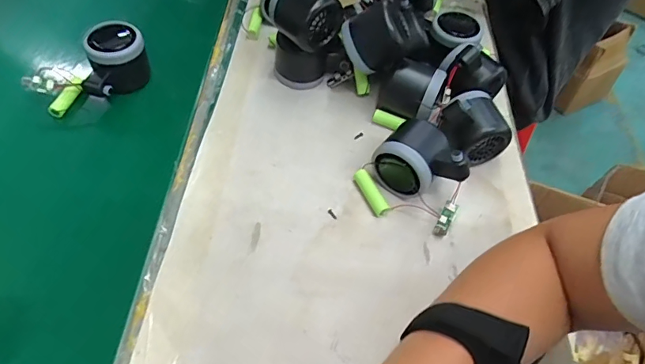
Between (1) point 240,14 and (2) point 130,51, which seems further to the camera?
(1) point 240,14

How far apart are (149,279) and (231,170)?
0.420 ft

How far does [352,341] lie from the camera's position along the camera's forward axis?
35.5 cm

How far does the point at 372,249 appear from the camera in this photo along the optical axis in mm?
409

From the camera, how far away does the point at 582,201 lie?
2.907 ft

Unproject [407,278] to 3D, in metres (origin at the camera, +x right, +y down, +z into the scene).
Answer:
(0.073, 0.082, 0.393)

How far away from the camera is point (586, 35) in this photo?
0.74 meters

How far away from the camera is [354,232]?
41.8 centimetres

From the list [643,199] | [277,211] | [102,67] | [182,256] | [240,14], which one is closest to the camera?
[643,199]

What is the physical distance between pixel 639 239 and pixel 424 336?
129 mm

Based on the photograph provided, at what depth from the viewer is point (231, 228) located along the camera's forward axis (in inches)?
15.99

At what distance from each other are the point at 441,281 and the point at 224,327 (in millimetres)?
184

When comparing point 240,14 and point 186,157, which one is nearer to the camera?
point 186,157

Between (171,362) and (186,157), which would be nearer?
(171,362)

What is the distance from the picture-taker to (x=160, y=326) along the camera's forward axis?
0.35 m

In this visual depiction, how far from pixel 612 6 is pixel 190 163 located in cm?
66.8

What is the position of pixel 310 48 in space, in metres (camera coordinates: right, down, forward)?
(-0.012, -0.135, 0.465)

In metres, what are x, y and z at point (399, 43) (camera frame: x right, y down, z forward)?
(0.076, -0.137, 0.451)

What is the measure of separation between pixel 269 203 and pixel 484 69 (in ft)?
0.86

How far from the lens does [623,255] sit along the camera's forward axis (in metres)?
0.25

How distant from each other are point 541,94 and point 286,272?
68.4cm

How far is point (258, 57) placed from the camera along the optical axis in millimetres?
553

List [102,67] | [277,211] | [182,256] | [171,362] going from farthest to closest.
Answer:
1. [102,67]
2. [277,211]
3. [182,256]
4. [171,362]
